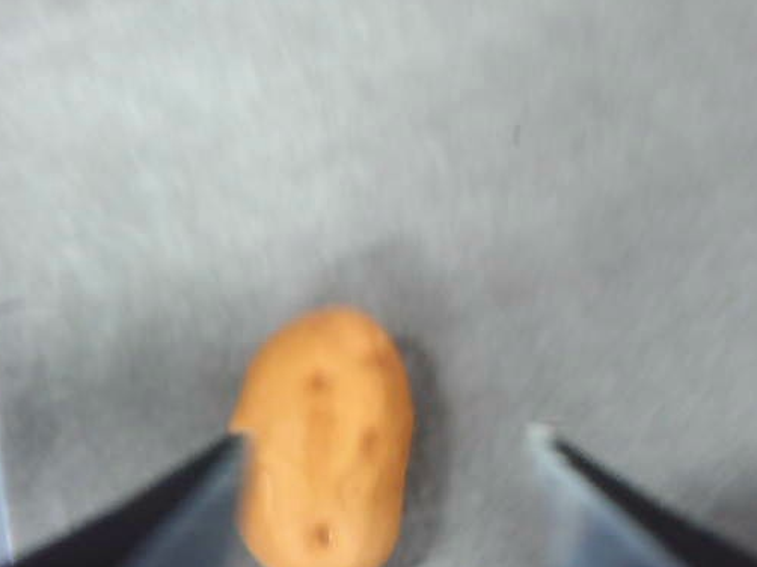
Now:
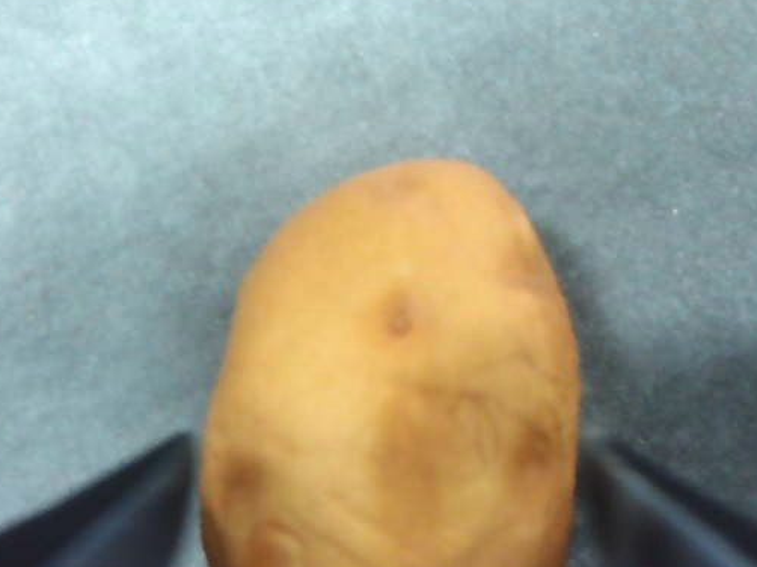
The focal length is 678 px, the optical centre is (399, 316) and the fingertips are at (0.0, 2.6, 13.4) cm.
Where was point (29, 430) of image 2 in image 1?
[119, 449]
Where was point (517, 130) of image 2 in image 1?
[401, 288]
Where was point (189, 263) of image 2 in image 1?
[216, 356]
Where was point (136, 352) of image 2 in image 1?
[184, 405]
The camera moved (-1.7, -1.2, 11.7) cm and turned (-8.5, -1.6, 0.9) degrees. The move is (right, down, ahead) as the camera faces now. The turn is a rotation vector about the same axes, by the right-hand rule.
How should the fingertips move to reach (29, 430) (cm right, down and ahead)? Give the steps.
Match in image 1: (119, 449)
Lens distortion: small
Without the rotation = (119, 449) rotated by (8.5, 1.6, -0.9) degrees = (147, 350)
Parallax in x = 147 − 29 = 118 px
Pixels from centre = 147 − 399 = -252 px
Depth = (focal length × move right − pixels from centre × move ahead) ÷ parallax = (678 × (-1.7) − (-252) × 11.7) ÷ 118 = (-1152.6 − (-2948.4)) ÷ 118 = 1795.8 ÷ 118 = 15.2 cm
Right of the camera = (x − centre x) × depth ÷ focal length = (29 − 399) × 15.2 ÷ 678 = -8.3 cm
Down from the camera = (y − centre y) × depth ÷ focal length = (430 − 316) × 15.2 ÷ 678 = 2.6 cm
From the fingertips = (right, down, depth) − fingertips = (-8.3, 2.6, 15.2) − (0.0, 2.6, 13.4) = (-8.3, 0.0, 1.8) cm
Would closing now pinch that exact spot? no
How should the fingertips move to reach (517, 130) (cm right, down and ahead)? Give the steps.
Match in image 1: (401, 288)
Lens distortion: small
Without the rotation = (401, 288) rotated by (8.5, 1.6, -0.9) degrees = (419, 186)
Parallax in x = 419 − 517 = -98 px
Pixels from centre = 419 − 399 = 20 px
Depth = (focal length × move right − pixels from centre × move ahead) ÷ parallax = (678 × (-1.7) − 20 × 11.7) ÷ (-98) = (-1152.6 − 234) ÷ (-98) = -1386.6 ÷ (-98) = 14.1 cm
Right of the camera = (x − centre x) × depth ÷ focal length = (517 − 399) × 14.1 ÷ 678 = 2.5 cm
Down from the camera = (y − centre y) × depth ÷ focal length = (130 − 316) × 14.1 ÷ 678 = -3.9 cm
From the fingertips = (right, down, depth) − fingertips = (2.5, -3.9, 14.1) − (0.0, 2.6, 13.4) = (2.5, -6.5, 0.7) cm
Would closing now pinch that exact spot? no
